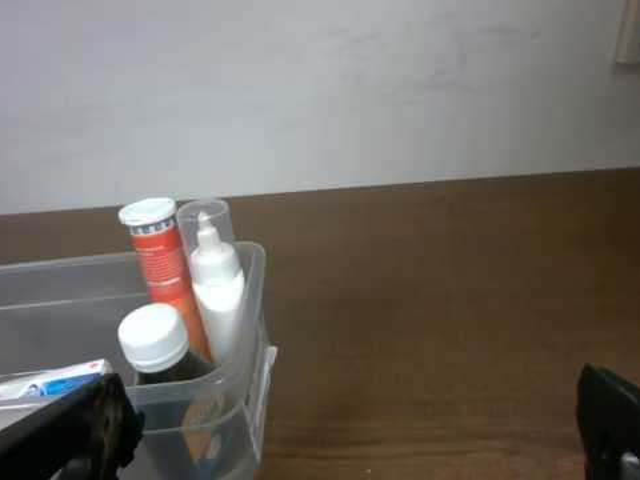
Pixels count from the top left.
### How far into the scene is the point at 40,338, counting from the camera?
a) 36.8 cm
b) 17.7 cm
a

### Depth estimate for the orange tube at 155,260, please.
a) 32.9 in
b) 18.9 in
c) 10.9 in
c

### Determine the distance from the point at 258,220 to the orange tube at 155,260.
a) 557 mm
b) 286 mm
b

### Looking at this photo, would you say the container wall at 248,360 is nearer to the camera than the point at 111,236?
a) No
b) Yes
b

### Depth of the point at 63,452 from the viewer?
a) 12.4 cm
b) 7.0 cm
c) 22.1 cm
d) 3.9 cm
b

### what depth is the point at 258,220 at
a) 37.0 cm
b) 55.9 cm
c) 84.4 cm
b

